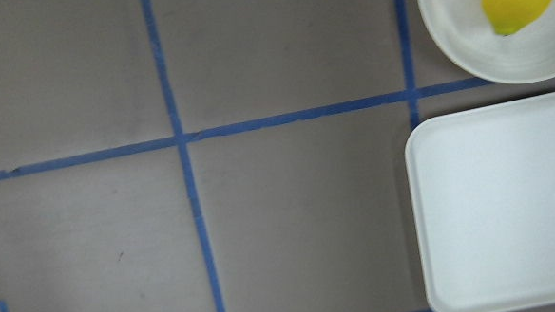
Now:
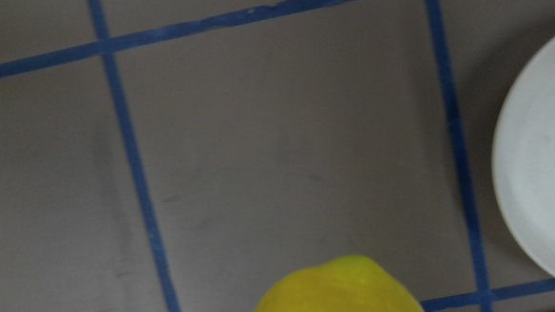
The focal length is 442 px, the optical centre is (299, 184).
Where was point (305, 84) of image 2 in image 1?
out of view
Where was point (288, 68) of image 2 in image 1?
out of view
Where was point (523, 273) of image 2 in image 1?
[442, 74]
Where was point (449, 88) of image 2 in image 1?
out of view
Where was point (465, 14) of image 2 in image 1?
out of view
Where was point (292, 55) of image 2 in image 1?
out of view
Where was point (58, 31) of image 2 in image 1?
out of view
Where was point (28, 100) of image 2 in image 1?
out of view
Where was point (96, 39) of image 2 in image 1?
out of view
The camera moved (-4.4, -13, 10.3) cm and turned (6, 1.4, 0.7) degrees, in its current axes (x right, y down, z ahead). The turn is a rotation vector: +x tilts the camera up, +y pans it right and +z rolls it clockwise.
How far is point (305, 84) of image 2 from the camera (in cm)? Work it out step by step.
In image 1: out of view, so can't triangulate
Depth ≈ 32.5 cm
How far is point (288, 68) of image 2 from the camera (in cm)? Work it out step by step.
In image 1: out of view, so can't triangulate
Depth ≈ 32.4 cm
